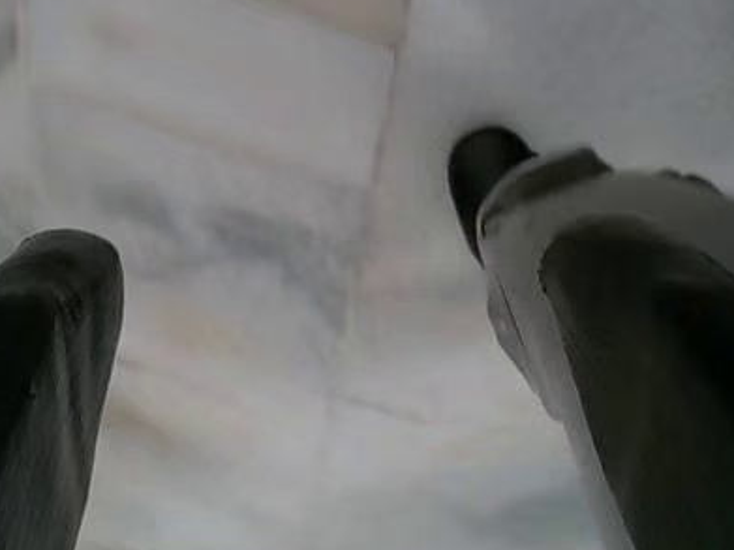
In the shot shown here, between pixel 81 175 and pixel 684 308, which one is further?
pixel 81 175

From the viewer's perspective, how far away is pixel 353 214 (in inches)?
23.63

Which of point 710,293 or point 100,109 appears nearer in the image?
point 710,293

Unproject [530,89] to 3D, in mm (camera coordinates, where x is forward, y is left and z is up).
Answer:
(572, -121, 139)

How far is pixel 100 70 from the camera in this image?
22.16 inches

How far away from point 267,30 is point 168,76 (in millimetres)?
85

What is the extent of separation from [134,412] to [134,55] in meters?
0.307

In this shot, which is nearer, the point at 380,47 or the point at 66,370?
the point at 66,370

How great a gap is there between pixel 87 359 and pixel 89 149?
54.6 centimetres

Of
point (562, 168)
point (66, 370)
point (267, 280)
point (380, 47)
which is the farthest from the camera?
point (267, 280)

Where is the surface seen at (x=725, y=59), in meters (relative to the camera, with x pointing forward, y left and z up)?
(0.569, -0.259, 0.158)

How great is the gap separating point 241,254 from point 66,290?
0.539 metres

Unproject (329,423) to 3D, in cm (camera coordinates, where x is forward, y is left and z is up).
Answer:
(66.3, 3.3, -12.6)

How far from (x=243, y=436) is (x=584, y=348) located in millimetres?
602

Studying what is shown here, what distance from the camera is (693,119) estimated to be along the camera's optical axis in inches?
22.91

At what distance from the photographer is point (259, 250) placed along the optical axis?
0.609m

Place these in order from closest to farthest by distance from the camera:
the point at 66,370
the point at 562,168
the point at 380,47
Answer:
the point at 66,370 < the point at 562,168 < the point at 380,47

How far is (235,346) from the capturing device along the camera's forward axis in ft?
2.090

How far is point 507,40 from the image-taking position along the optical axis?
56.1cm

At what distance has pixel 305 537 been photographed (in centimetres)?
70.7

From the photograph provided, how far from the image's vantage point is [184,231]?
0.604 m

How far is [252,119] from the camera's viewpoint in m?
0.575

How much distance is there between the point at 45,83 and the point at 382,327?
33.3cm
